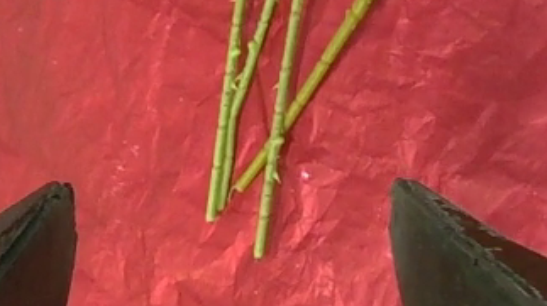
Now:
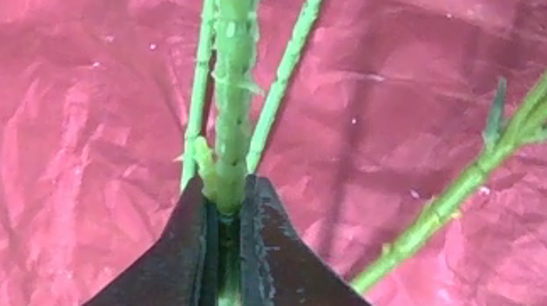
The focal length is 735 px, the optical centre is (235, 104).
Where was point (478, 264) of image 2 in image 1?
[417, 36]
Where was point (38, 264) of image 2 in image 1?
[134, 106]
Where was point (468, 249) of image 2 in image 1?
[411, 27]
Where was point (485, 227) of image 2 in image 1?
[421, 9]
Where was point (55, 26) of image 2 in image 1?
out of view
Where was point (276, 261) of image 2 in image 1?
on the gripper
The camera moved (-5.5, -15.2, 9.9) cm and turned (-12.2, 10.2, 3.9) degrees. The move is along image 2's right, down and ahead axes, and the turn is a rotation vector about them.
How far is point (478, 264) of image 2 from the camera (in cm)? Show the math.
Match in image 1: (417, 36)
Lens distortion: small
With the camera's turn undone = (417, 36) rotated by (12.2, -10.2, -3.9) degrees = (277, -132)
Shift in y = -132 - 264 = -396 px
Pixels from centre = -132 - 104 = -236 px
Depth = (focal length × move down - pixels from centre × move ahead) / shift = (735 × (-15.2) - (-236) × 9.9) / (-396) = (-11172 - (-2336.4)) / (-396) = -8835.6 / (-396) = 22.3 cm
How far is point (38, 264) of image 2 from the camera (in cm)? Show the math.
Match in image 1: (134, 106)
Lens distortion: small
With the camera's turn undone = (134, 106) rotated by (12.2, -10.2, -3.9) degrees = (-14, -44)
Shift in y = -44 - 264 = -308 px
Pixels from centre = -44 - 104 = -148 px
Depth = (focal length × move down - pixels from centre × move ahead) / shift = (735 × (-15.2) - (-148) × 9.9) / (-308) = (-11172 - (-1465.2)) / (-308) = -9706.8 / (-308) = 31.5 cm
